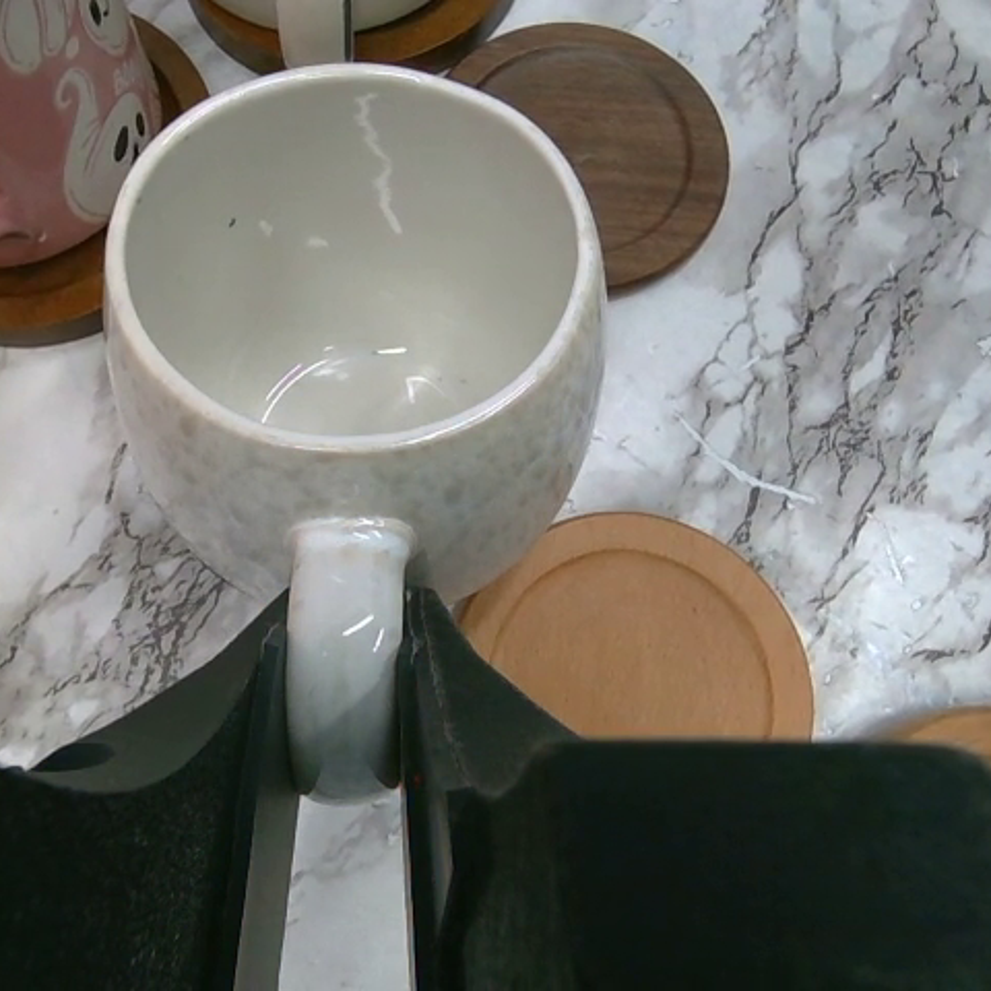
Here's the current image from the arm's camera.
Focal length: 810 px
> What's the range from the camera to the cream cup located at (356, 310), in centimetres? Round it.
Approx. 17 centimetres
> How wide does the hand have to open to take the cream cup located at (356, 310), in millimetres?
Approx. 81 millimetres
